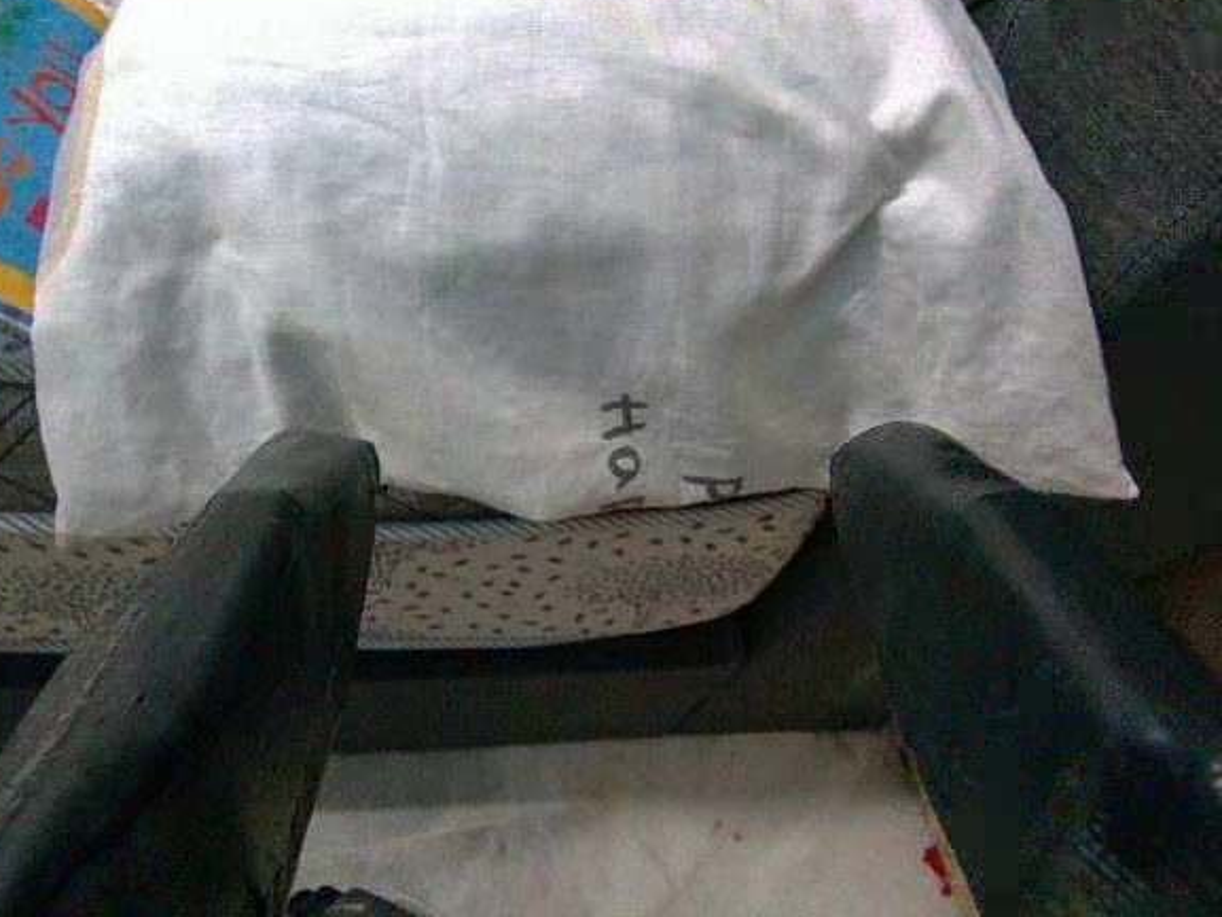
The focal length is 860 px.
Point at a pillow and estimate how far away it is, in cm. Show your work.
Location: (566, 200)
Endpoints: (50, 223), (1047, 184)
Span in the image = √((1047 − 50)² + (223 − 184)²) = 998 px
Actual span ≈ 31.8 cm
Distance from the camera = focal length × actual span / span in the image = 860 × 31.8 / 998 = 27.4 cm
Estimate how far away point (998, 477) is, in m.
0.081
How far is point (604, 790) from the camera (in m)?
0.663
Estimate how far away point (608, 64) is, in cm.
25.4
